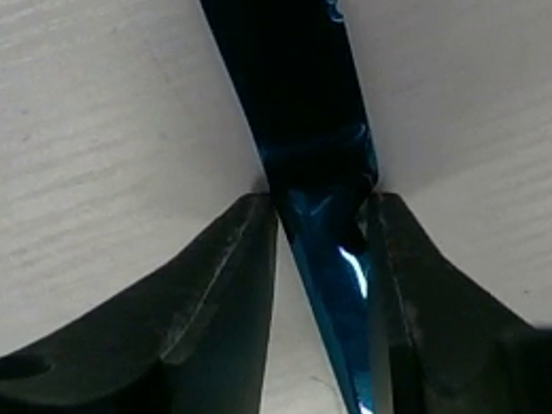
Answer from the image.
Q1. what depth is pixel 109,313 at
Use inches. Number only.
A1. 3.7

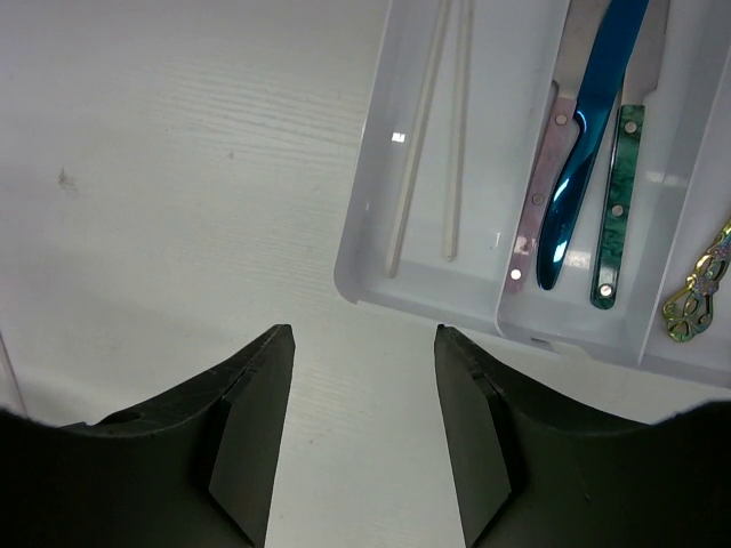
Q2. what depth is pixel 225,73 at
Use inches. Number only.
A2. 11.9

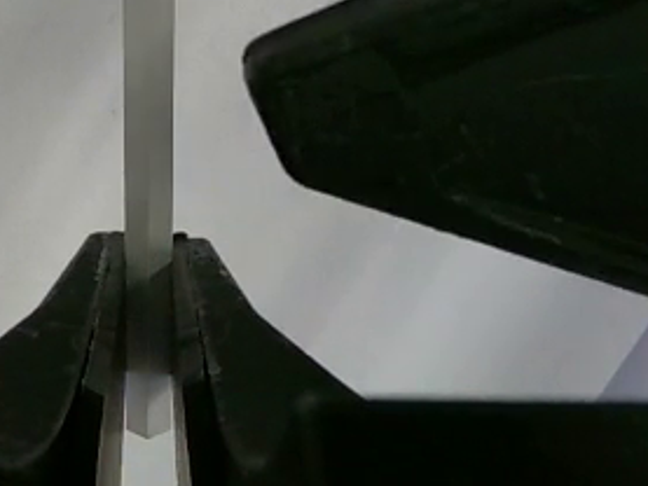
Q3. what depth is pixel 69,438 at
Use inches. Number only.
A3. 3.0

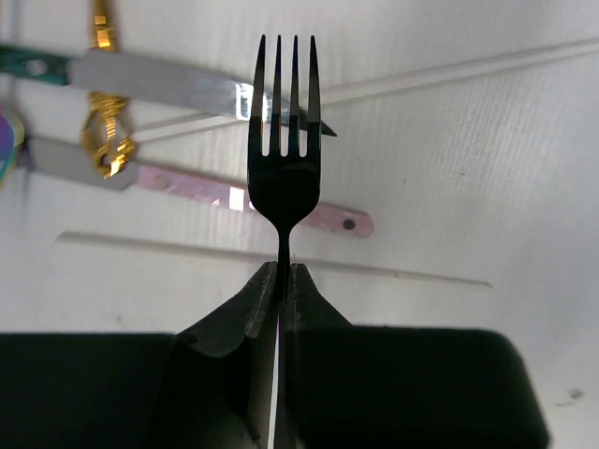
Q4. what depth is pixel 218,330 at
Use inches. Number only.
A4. 3.2

